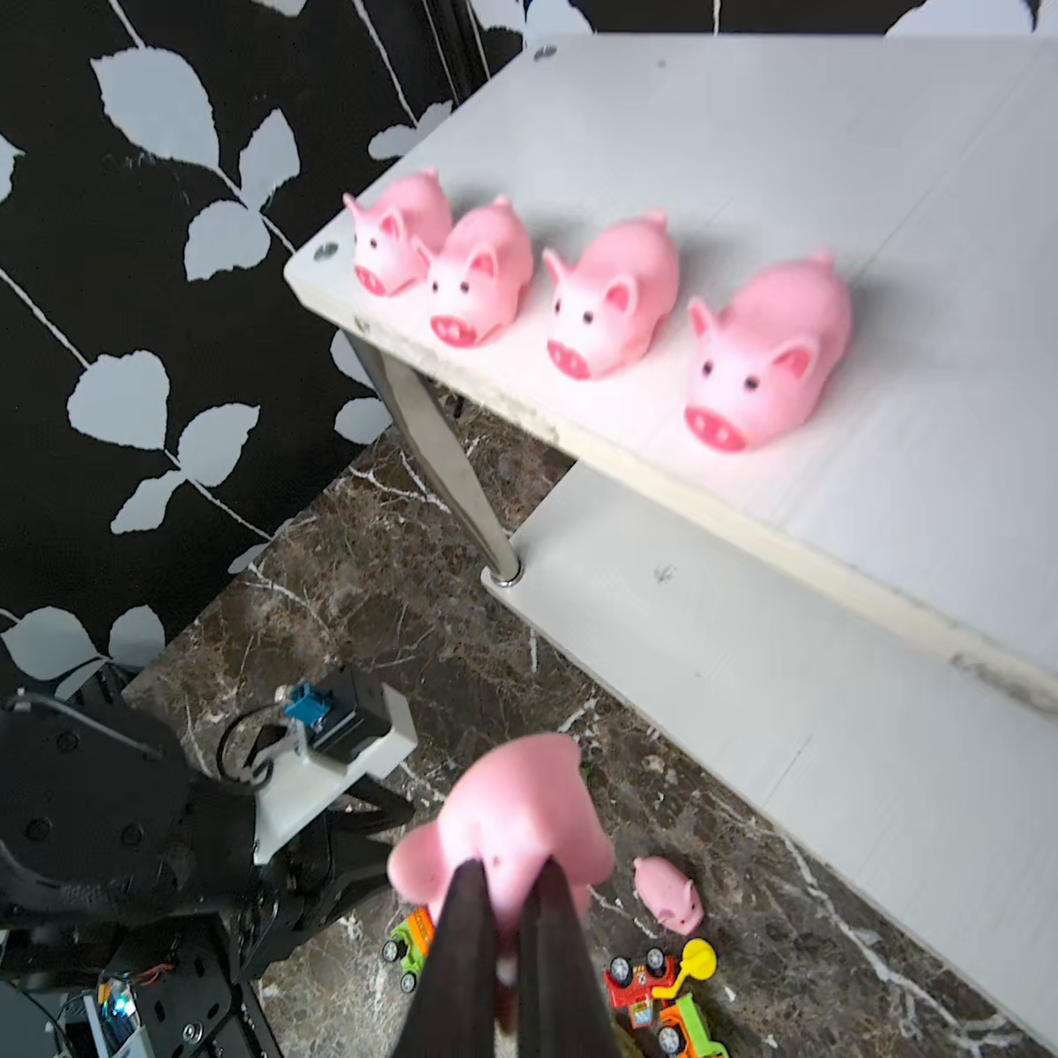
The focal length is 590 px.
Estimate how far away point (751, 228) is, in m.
0.196
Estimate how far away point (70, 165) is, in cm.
49.7
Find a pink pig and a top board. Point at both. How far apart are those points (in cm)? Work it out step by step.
Pink pig: at (513, 807), depth ≈ 9.3 cm
Top board: at (1035, 228), depth ≈ 15.9 cm
Difference in the image plane ≈ 18.4 cm
Depth difference = 15.9 − 9.3 = 6.6 cm
Distance = √(difference in the image plane² + depth difference²) = √(18.4² + 6.6²) = 19.5 cm
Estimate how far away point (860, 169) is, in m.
0.193
